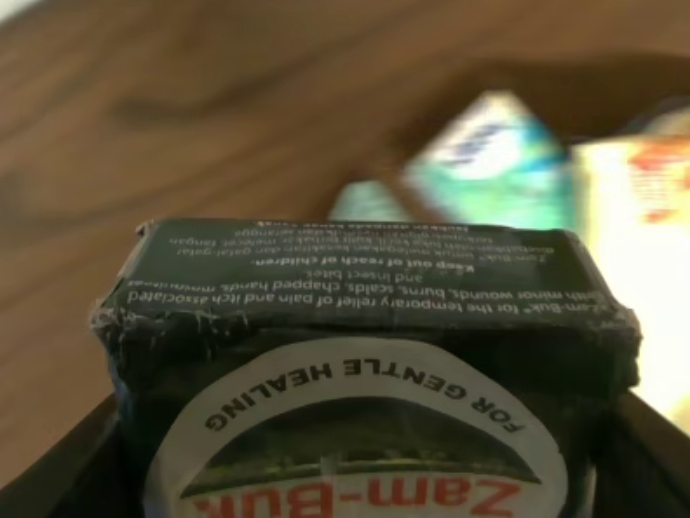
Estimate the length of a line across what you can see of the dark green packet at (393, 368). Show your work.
Actual span: about 6.0 cm
Edges: (110, 368), (636, 368)
Span in pixels = 636 - 110 = 526 px
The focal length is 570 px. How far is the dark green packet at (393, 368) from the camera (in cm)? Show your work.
Depth = focal length * actual span / span in pixels = 570 * 6.0 / 526 = 6.5 cm
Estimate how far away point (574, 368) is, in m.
0.06
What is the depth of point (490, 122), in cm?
24.4
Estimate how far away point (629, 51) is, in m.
0.29
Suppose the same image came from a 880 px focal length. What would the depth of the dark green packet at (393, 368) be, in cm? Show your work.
Depth = focal length * actual span / span in pixels = 880 * 6.0 / 526 = 10.0 cm
